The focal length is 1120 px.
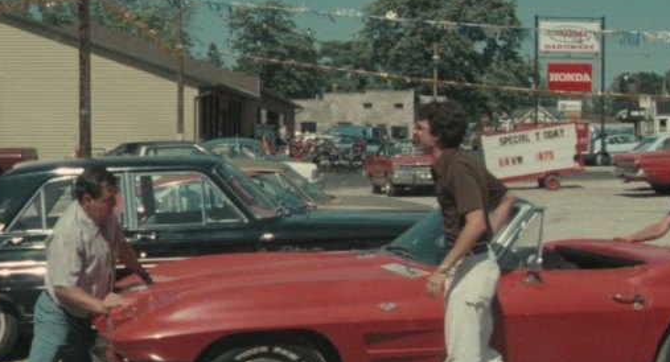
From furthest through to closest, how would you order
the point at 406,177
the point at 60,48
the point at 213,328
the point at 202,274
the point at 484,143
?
the point at 60,48
the point at 406,177
the point at 484,143
the point at 202,274
the point at 213,328

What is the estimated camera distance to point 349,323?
18.1 ft

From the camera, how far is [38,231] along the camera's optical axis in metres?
8.15

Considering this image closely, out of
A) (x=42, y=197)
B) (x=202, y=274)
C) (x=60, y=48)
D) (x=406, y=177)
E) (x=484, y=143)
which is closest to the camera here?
(x=202, y=274)

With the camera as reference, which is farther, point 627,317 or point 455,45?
point 455,45

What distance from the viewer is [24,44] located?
41.2m

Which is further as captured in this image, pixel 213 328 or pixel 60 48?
pixel 60 48

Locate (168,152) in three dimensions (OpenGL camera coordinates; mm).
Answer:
(-3031, 521, -20685)

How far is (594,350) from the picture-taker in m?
5.84

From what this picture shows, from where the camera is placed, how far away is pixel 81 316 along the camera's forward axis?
580cm

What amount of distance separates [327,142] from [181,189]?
1467 inches

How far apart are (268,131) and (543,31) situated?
29.9m

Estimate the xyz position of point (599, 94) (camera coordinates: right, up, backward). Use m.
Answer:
(6.52, 2.14, -27.14)

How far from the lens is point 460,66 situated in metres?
33.7

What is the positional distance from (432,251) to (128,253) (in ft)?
5.63

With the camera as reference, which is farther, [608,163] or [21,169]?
[608,163]

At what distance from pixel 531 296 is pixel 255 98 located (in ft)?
148

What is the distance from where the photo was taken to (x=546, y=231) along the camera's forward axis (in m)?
17.6

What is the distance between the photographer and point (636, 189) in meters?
31.0

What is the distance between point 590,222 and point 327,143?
26.0 meters

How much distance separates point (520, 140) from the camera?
68.6 feet

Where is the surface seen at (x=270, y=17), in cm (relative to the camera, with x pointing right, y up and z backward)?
(-395, 1003, -6893)

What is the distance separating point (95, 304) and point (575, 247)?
9.45ft
